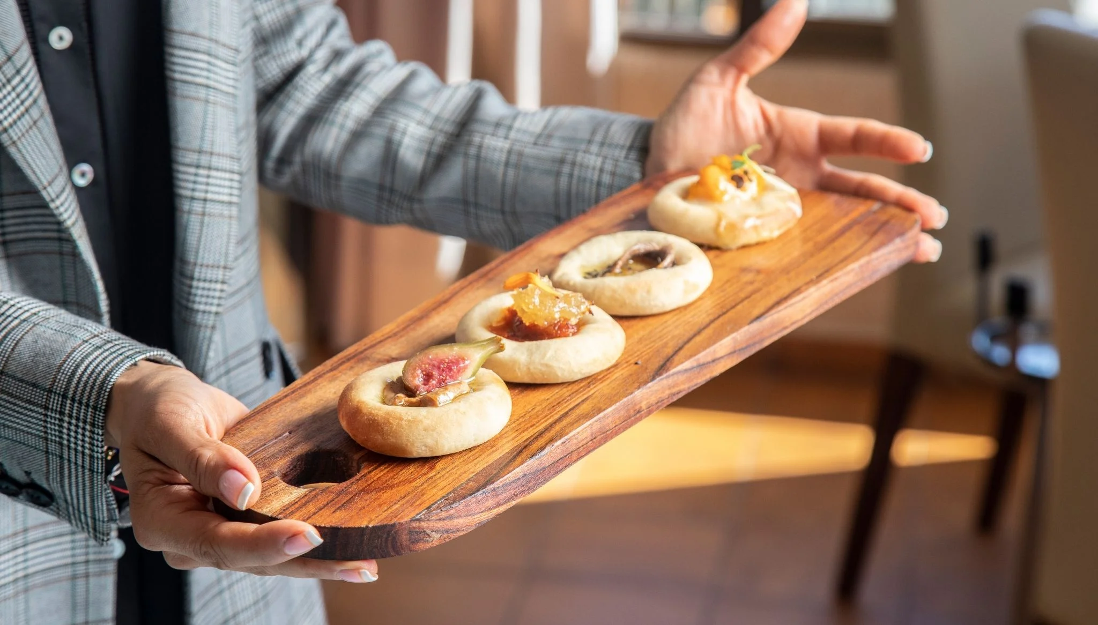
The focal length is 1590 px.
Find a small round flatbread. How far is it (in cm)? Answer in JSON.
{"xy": [424, 419], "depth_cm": 74.5}
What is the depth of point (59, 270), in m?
0.860
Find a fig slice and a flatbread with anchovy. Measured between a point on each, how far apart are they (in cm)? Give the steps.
Fig slice: at (447, 365), depth ≈ 78.7 cm
Flatbread with anchovy: at (636, 272), depth ≈ 92.5 cm
Difference across the image ≈ 11.3 cm
Depth difference = 92.5 − 78.7 = 13.8 cm
Straight-line distance = √(difference across the image² + depth difference²) = √(11.3² + 13.8²) = 17.8 cm
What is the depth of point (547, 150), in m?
1.028
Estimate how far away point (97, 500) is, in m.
0.779
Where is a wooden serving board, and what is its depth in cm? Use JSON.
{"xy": [548, 412], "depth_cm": 78.7}
